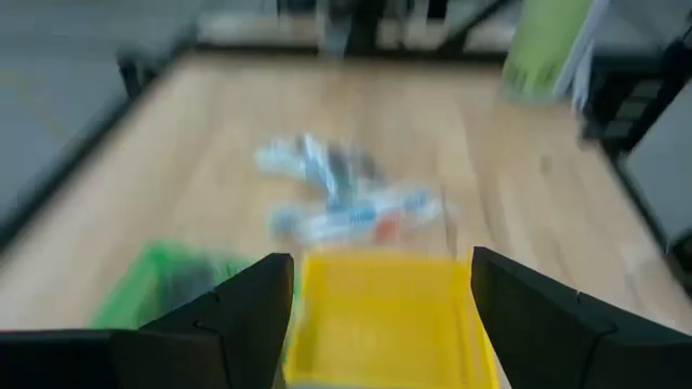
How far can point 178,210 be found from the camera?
1.387ft

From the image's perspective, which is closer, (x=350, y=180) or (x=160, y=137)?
(x=350, y=180)

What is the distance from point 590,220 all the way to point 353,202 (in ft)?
0.922

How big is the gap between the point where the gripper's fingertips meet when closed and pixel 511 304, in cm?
4.0

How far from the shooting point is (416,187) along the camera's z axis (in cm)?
44.8

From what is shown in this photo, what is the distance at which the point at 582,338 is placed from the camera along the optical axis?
2.42 inches

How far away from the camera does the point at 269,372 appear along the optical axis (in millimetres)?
84

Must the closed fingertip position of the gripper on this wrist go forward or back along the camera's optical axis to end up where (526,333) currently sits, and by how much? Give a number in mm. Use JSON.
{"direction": "back", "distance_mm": 32}

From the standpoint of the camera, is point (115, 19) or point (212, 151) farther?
point (115, 19)

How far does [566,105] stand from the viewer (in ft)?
1.861

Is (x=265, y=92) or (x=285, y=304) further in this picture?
(x=265, y=92)

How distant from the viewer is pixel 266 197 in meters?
0.436

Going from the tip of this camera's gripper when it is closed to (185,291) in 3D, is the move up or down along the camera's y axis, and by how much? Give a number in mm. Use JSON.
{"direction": "down", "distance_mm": 54}

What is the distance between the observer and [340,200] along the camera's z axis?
0.431 m

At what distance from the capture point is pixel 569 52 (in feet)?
1.667

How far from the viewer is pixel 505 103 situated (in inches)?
22.48

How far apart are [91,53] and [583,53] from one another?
120.99 inches

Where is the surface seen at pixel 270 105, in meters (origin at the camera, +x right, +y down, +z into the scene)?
(-0.127, -0.151, 0.569)

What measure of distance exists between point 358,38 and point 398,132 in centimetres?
25.5

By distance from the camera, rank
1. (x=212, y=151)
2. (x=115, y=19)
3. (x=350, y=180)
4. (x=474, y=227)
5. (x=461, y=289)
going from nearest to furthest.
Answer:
1. (x=461, y=289)
2. (x=474, y=227)
3. (x=350, y=180)
4. (x=212, y=151)
5. (x=115, y=19)

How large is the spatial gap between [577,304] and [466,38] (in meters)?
0.649

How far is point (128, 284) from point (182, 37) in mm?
584

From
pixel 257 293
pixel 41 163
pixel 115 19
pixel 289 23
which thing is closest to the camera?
pixel 257 293

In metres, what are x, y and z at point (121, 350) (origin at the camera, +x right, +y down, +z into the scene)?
(-0.024, 0.016, 0.037)

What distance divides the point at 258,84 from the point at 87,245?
364 mm

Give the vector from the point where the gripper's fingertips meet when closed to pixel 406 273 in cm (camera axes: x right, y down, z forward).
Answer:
(4.2, 5.1, 21.2)

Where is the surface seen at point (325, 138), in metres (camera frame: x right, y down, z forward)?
(-0.033, -0.086, 0.512)
